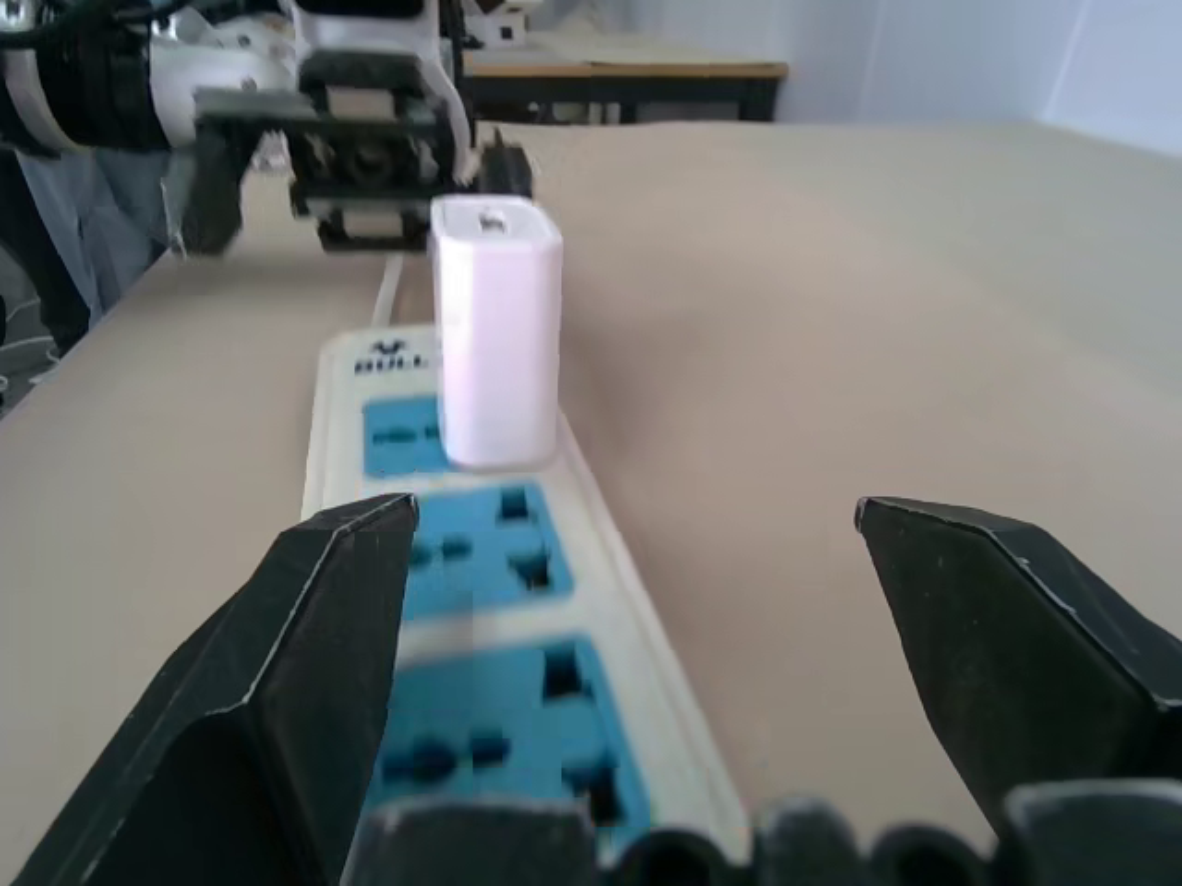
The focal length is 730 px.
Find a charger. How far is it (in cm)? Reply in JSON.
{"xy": [495, 333], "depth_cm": 14.9}
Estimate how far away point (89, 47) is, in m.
0.303
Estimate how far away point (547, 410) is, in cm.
16.2
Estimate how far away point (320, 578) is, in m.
0.070
